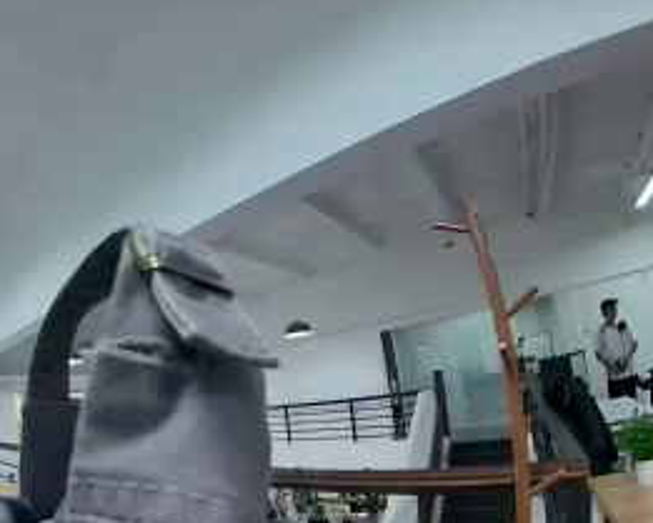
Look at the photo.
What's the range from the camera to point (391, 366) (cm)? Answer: 826 cm, roughly.
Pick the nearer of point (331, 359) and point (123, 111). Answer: Point (123, 111) is closest.
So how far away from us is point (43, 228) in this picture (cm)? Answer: It's about 288 cm away.
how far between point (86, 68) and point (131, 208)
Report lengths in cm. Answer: About 133 cm, straight-line.
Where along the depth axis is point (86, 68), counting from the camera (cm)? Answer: Looks like 242 cm.
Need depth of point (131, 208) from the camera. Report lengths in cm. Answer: Close to 219 cm.
